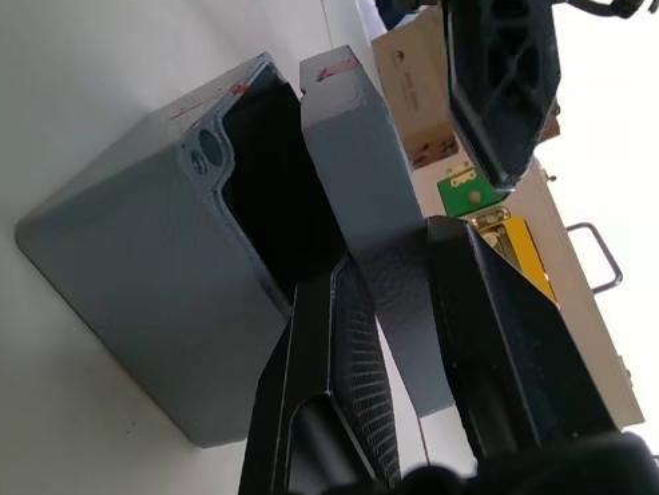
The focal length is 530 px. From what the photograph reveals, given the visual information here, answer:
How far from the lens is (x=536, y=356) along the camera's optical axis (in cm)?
6.2

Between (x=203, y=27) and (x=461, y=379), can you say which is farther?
(x=203, y=27)

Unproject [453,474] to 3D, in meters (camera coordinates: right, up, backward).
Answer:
(0.011, -0.021, -0.048)

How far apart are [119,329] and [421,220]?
2.56 inches

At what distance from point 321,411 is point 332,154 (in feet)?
0.133

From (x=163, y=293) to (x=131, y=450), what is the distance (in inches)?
1.35

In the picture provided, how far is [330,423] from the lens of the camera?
6.5 centimetres

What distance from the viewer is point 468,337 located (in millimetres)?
63

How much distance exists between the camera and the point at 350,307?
0.087m

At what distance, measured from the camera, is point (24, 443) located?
89 mm

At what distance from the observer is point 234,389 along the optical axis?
0.384 ft

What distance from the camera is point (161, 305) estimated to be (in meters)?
0.105

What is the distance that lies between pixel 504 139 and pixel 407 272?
2.01 inches

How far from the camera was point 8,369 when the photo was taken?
0.089 meters

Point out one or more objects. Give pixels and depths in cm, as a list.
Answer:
- lid (364, 174): 8.6 cm
- box (143, 252): 9.8 cm

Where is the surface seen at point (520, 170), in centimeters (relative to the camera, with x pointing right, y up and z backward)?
(4.7, 1.9, -12.8)

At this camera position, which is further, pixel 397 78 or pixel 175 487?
pixel 397 78
